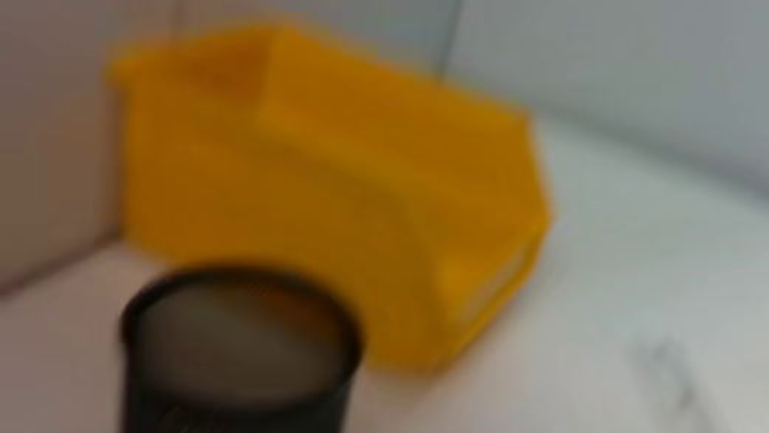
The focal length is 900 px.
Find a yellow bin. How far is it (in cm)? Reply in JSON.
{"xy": [281, 148], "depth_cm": 43.9}
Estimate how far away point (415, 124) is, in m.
0.58
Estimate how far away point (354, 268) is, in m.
0.45
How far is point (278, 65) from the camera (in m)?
0.59
